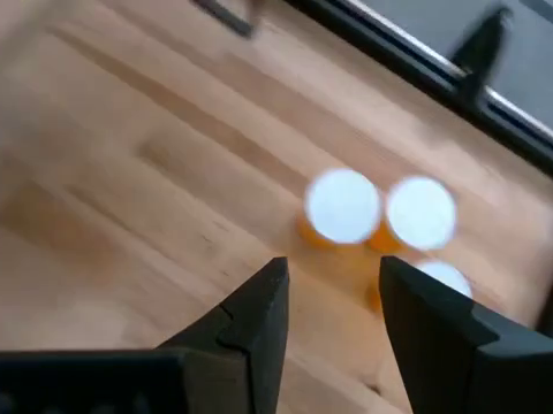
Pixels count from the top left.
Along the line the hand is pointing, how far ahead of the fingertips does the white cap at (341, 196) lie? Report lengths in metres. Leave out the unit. 0.117
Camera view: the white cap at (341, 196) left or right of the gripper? right
